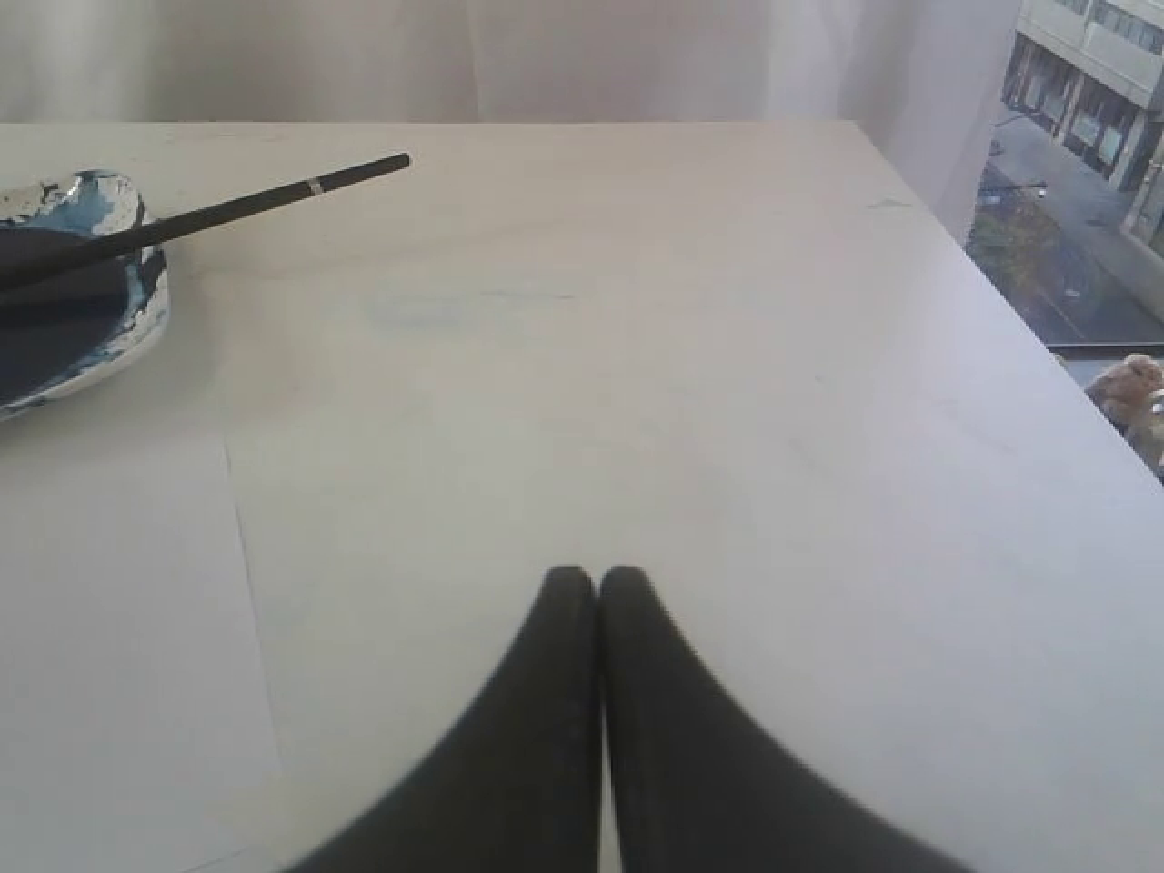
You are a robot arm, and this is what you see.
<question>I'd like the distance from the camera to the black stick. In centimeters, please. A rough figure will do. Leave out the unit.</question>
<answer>47</answer>
